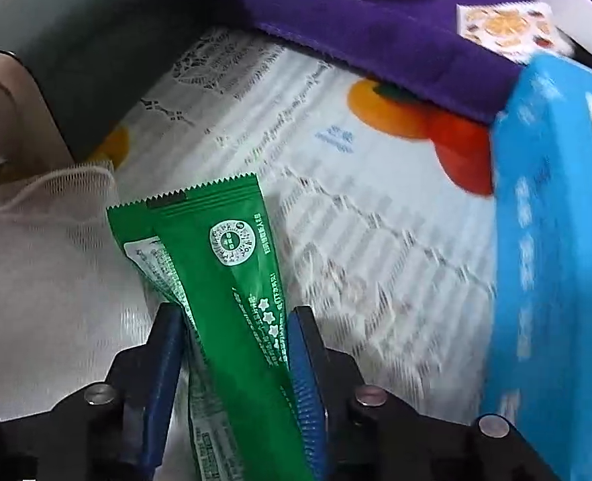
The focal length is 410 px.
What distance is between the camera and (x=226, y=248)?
0.132 m

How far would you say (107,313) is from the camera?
0.126 m

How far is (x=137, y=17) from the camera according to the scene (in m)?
0.134

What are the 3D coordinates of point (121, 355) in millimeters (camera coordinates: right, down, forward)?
(-41, 28, 91)

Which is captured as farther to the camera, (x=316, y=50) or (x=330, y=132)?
(x=316, y=50)

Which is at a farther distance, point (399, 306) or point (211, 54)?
point (211, 54)

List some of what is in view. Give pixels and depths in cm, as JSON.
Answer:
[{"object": "green sachets", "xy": [233, 326], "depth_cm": 12.1}, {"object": "purple towel", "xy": [395, 23], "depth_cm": 15.8}]

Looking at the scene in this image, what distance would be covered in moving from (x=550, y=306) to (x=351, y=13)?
14.0 centimetres

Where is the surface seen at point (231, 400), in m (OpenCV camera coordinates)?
(-0.017, 0.045, 0.110)

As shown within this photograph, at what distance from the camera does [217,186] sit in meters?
0.141

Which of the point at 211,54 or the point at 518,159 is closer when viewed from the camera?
the point at 518,159

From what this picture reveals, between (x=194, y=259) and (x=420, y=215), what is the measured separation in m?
0.089

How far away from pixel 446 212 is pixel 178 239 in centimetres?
10.5

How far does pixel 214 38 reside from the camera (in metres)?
0.194

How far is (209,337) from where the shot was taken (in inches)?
4.60

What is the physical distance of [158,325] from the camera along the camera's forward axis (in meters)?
0.104

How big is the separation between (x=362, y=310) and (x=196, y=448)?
7.0 centimetres

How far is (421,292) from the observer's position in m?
0.145
